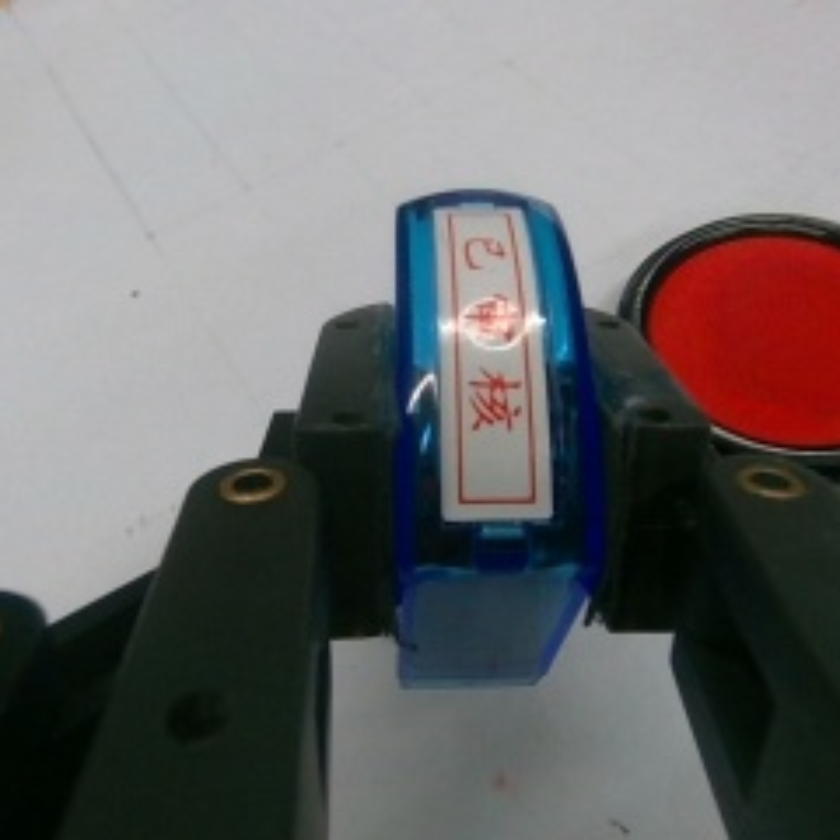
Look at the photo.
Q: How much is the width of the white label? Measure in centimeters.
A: 1.2
